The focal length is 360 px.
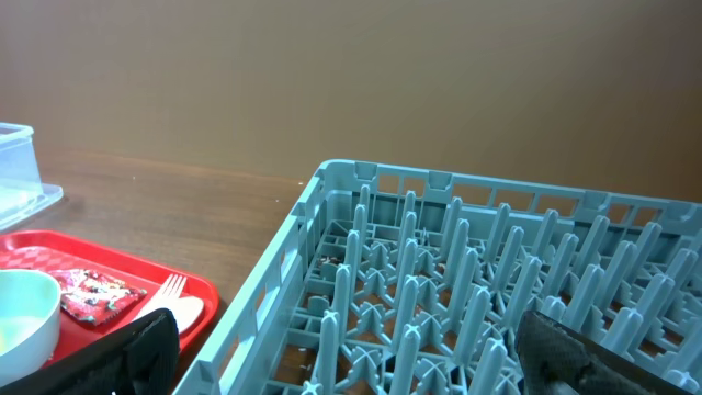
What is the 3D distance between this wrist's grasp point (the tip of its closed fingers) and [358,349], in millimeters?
213

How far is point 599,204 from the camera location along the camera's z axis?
0.433 meters

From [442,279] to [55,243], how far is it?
448 millimetres

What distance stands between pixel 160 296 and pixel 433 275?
0.944 ft

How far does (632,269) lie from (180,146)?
72.1 centimetres

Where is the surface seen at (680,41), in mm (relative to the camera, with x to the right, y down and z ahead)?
(443, -207, 470)

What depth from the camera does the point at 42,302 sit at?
0.305 metres

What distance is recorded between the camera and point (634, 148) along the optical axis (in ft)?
1.756

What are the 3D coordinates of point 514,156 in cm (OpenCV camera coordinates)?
(27.0, -6.4, 57.0)

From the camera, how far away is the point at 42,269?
1.243ft

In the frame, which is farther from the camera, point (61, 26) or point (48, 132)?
point (48, 132)

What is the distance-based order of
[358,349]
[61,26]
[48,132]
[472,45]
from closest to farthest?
[358,349]
[472,45]
[61,26]
[48,132]

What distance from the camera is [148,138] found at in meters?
0.674

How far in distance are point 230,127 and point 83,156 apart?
308mm

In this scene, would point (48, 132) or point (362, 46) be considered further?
point (48, 132)

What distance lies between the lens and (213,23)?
0.567 m

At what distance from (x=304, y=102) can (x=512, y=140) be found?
34.2 cm

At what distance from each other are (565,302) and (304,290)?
0.290 metres

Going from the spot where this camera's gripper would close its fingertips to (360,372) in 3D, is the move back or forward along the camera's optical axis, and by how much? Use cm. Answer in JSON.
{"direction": "forward", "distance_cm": 17.8}

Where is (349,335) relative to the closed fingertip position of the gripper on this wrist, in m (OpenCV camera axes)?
(0.002, 0.086, 0.214)

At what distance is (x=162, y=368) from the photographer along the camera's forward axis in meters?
0.087

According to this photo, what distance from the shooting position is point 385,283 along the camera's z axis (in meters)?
0.379

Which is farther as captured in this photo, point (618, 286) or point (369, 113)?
point (369, 113)

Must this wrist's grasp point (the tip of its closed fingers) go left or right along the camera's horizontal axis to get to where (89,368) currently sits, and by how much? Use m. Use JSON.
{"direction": "left", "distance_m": 0.047}

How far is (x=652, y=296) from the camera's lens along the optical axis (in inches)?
13.18

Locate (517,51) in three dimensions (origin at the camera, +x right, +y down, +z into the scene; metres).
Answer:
(0.244, -0.209, 0.508)

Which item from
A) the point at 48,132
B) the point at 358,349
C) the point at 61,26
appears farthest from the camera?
the point at 48,132
